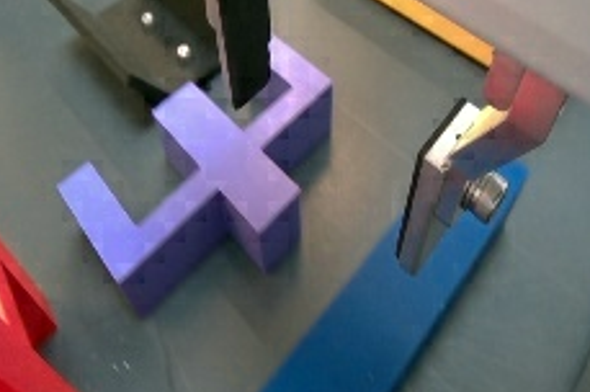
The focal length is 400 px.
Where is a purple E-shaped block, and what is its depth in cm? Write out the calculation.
Pixel: (238, 184)
Edge pixels: (102, 256), (330, 111)
Span in pixels = sqrt((330 - 102)^2 + (256 - 111)^2) = 270 px
Actual span ≈ 15.2 cm
Depth = focal length * actual span / span in pixels = 400 * 15.2 / 270 = 22.5 cm
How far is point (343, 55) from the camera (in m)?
0.314
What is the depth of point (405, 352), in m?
0.167
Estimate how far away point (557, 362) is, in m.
0.201
